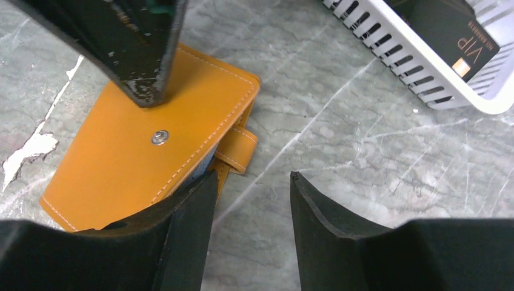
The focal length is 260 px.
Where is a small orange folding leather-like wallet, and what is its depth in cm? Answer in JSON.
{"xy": [120, 172], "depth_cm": 11.8}
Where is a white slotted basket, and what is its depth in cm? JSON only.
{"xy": [395, 43], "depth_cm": 16.3}
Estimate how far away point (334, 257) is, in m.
0.06
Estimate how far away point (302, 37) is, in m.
0.18
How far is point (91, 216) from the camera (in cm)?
11.1
